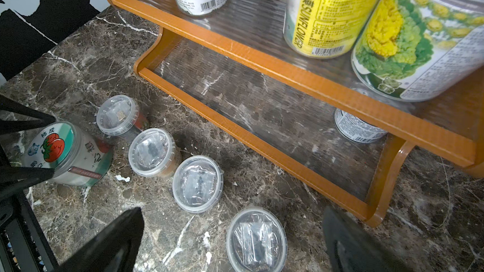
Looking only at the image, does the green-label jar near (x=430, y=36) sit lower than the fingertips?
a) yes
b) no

b

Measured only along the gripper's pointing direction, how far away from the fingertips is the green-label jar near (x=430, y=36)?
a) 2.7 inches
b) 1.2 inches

a

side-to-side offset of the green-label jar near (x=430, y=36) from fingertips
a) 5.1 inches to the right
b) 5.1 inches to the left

a

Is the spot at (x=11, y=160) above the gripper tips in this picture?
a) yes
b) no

a

